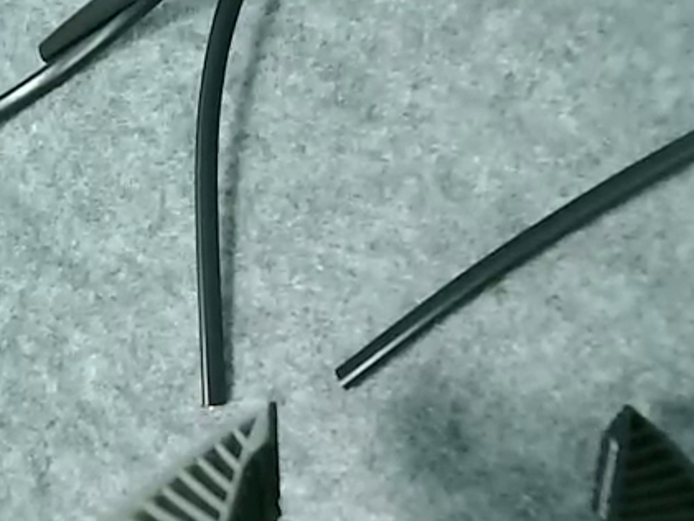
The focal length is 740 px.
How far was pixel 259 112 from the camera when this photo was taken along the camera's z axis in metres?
0.166

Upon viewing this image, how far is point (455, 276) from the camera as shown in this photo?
0.472 ft

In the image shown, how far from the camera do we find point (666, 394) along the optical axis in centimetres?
12.8

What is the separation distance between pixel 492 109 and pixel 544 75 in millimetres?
12

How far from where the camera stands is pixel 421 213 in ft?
0.488

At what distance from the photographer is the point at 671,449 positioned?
11.2 centimetres

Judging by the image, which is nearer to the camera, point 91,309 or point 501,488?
point 501,488

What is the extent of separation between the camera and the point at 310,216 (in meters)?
0.157

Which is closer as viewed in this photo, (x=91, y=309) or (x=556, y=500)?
(x=556, y=500)

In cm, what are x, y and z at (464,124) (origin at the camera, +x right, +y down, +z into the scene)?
(2.3, -2.7, 14.9)

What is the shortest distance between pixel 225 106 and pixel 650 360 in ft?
0.340

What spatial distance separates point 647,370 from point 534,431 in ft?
0.073

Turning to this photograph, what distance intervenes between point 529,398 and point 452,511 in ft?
0.085

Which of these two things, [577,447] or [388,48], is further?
[388,48]

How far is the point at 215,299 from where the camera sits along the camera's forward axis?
0.157 metres

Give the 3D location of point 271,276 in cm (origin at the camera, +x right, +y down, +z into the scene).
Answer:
(-1.6, 0.3, 15.8)

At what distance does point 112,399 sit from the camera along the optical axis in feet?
0.547

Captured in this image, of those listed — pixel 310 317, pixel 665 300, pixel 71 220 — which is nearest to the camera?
pixel 665 300

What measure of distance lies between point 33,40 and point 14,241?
52 millimetres

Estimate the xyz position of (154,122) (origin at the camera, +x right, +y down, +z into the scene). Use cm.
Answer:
(-4.5, -3.2, 17.5)

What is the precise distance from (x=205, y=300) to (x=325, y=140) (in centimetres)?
4.2

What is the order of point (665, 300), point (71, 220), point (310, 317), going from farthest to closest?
point (71, 220)
point (310, 317)
point (665, 300)

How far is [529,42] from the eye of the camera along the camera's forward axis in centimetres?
14.7
